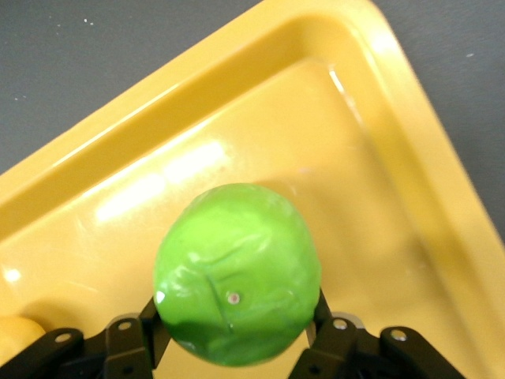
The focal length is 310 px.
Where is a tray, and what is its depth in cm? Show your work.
Pixel: (301, 102)
Edge pixels: (43, 148), (476, 195)
Apparent size = sqrt((476 - 43)^2 + (195 - 148)^2) = 436 px
True size ≈ 22.1 cm
Depth = focal length * true size / apparent size = 310 * 22.1 / 436 = 15.7 cm
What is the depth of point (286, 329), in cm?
11.4
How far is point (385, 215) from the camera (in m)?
0.166
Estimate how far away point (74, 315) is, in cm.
20.6
